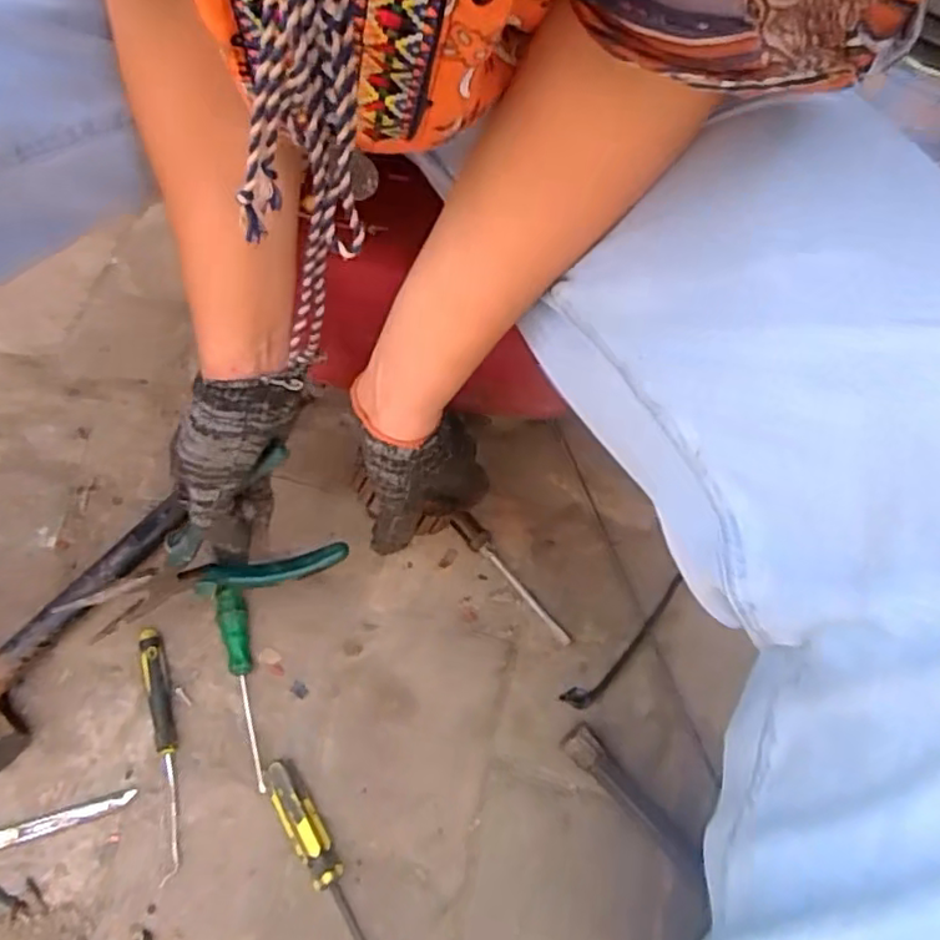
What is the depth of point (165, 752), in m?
0.52
